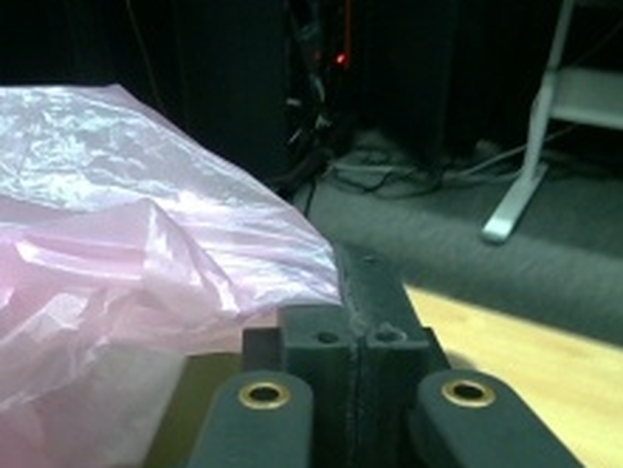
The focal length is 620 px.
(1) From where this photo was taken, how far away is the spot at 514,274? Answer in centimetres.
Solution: 164.2 centimetres
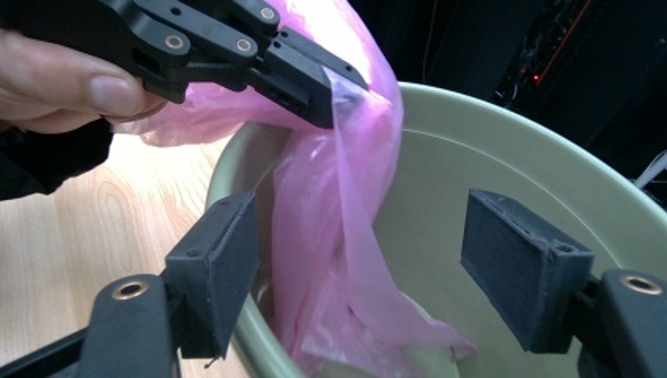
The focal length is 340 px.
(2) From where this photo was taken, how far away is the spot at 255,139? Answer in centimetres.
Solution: 15.9 centimetres
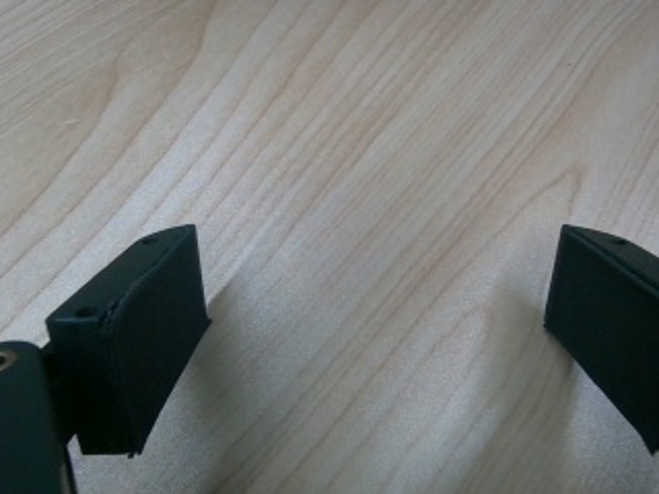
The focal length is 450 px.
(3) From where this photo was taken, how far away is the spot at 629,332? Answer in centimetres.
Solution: 7.1 centimetres
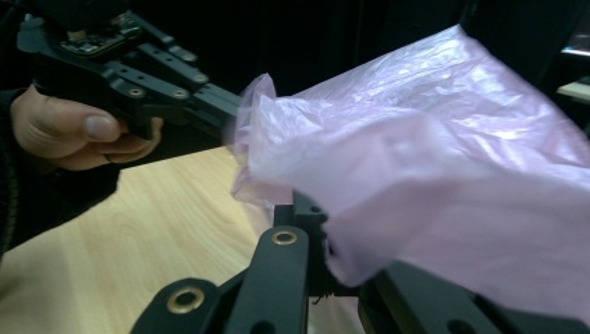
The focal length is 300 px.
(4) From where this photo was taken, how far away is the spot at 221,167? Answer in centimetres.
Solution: 55.8 centimetres
